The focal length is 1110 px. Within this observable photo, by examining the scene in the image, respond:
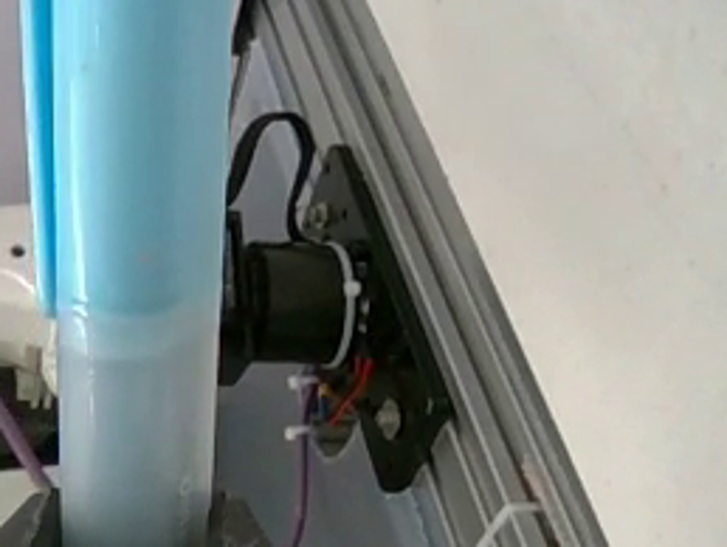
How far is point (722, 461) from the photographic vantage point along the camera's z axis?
0.335m

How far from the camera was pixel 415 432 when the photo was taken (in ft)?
1.681

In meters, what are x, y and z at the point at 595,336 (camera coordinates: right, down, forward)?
(0.079, 0.023, 0.399)

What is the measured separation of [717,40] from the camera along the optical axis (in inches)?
14.03

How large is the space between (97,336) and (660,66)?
0.299 meters

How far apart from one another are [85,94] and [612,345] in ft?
1.006

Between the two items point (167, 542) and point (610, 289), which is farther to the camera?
point (610, 289)

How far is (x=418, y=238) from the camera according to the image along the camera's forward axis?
0.551m

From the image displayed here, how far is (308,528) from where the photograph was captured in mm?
649

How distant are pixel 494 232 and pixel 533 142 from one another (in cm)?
4.2

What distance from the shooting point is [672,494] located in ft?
1.161

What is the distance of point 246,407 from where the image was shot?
77.6cm

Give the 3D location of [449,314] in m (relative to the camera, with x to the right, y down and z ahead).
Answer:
(0.038, 0.019, 0.515)

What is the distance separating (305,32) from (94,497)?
2.001ft

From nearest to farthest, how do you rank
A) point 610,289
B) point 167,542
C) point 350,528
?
point 167,542 → point 610,289 → point 350,528

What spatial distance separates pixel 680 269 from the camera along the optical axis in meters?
0.361

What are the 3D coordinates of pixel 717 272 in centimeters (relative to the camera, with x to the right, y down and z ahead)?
(10.3, 0.1, 34.6)

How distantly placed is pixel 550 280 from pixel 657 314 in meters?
0.065

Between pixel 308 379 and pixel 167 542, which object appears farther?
pixel 308 379

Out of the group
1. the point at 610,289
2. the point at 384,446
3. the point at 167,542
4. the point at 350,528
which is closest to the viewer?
the point at 167,542

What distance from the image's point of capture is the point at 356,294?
1.825 ft

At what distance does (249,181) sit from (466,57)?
0.311 meters

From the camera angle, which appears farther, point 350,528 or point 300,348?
point 350,528
